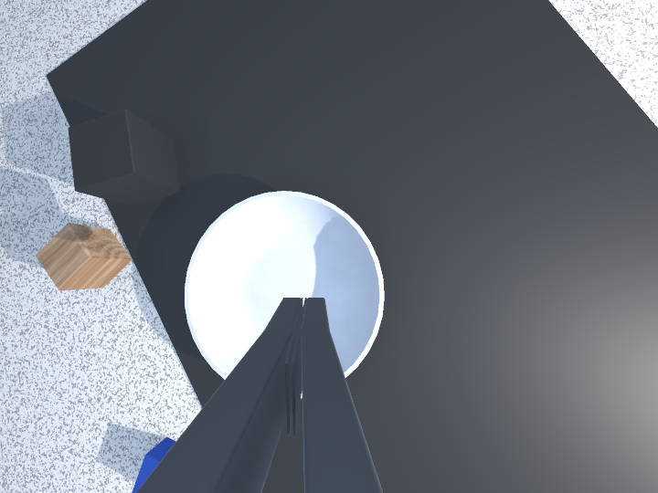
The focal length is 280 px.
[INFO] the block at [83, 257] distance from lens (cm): 20.7
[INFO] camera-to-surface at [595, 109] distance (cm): 19.8
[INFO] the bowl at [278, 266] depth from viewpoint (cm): 21.8
